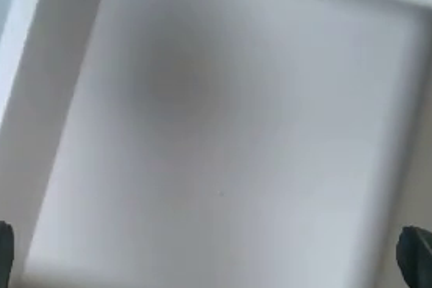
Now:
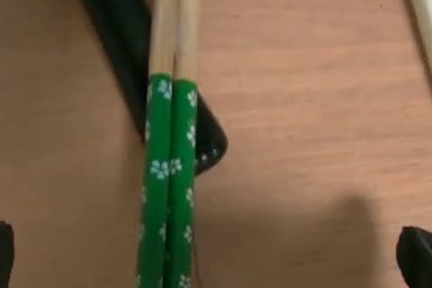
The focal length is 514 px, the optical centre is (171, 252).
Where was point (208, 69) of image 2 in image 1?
out of view
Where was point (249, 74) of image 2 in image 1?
out of view
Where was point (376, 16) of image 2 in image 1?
out of view
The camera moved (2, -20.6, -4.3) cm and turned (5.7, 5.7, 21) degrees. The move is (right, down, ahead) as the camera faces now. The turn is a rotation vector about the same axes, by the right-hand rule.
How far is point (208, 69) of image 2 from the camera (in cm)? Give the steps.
Match in image 1: out of view, so can't triangulate
Estimated depth ≈ 14.9 cm
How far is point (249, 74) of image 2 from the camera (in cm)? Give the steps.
Match in image 1: out of view, so can't triangulate
Estimated depth ≈ 14.9 cm
